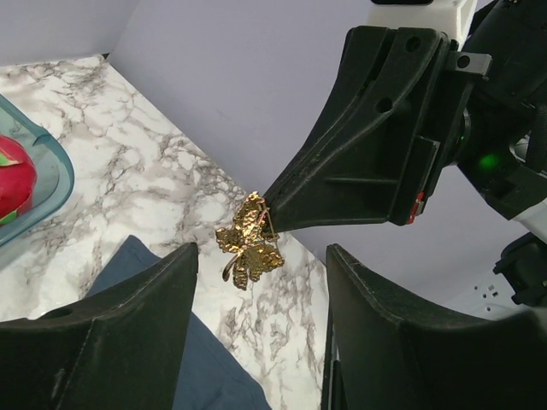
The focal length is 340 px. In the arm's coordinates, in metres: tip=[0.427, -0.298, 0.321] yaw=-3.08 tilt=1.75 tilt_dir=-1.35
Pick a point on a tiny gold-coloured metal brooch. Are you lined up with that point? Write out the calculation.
Tiny gold-coloured metal brooch: pixel (253, 243)
Spot straight below the gripper: (261, 251)
Error right in the image ≈ -0.007 m
Error up in the image ≈ -0.002 m
Image right, in the arm's axes = (cos(yaw), sin(yaw)) = (cos(-3.08), sin(-3.08)) = (-0.998, -0.062)
Image up, in the arm's axes = (-sin(yaw), cos(yaw)) = (0.062, -0.998)
Move = error right × image right + error up × image up = -0.007 × (-0.998, -0.062) + (-0.002) × (0.062, -0.998) = (0.007, 0.002) m
New position = tip + move = (0.427, -0.298) + (0.007, 0.002) = (0.434, -0.296) m
Length of the move = √(0.007² + 0.002²) = 0.007 m
Lined up (within 0.02 m)? 0.007 < 0.02, so yes
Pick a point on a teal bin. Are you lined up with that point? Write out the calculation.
Teal bin: pixel (54, 188)
Spot straight below the gripper: (261, 251)
Error right in the image ≈ -0.115 m
Error up in the image ≈ 0.180 m
Image right, in the arm's axes = (cos(yaw), sin(yaw)) = (cos(-3.08), sin(-3.08)) = (-0.998, -0.062)
Image up, in the arm's axes = (-sin(yaw), cos(yaw)) = (0.062, -0.998)
Move = error right × image right + error up × image up = -0.115 × (-0.998, -0.062) + 0.180 × (0.062, -0.998) = (0.126, -0.173) m
New position = tip + move = (0.427, -0.298) + (0.126, -0.173) = (0.553, -0.471) m
Length of the move = √(0.126² + (-0.173)²) = 0.214 m
Lined up (within 0.02 m)? 0.214 ≥ 0.02, so no
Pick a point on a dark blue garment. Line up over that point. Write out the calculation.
Dark blue garment: pixel (214, 382)
Spot straight below the gripper: (261, 251)
Error right in the image ≈ 0.160 m (measured in the arm's xy plane; from this camera angle, the point appears left of the landing spot)
Error up in the image ≈ 0.102 m (measured in the arm's xy plane; from this camera angle, the point appears below the landing spot)
Image right, in the arm's axes = (cos(yaw), sin(yaw)) = (cos(-3.08), sin(-3.08)) = (-0.998, -0.062)
Image up, in the arm's axes = (-sin(yaw), cos(yaw)) = (0.062, -0.998)
Move = error right × image right + error up × image up = 0.160 × (-0.998, -0.062) + 0.102 × (0.062, -0.998) = (-0.153, -0.112) m
New position = tip + move = (0.427, -0.298) + (-0.153, -0.112) = (0.274, -0.410) m
Length of the move = √((-0.153)² + (-0.112)²) = 0.190 m
Already lined up (within 0.02 m)? 0.190 ≥ 0.02, so no
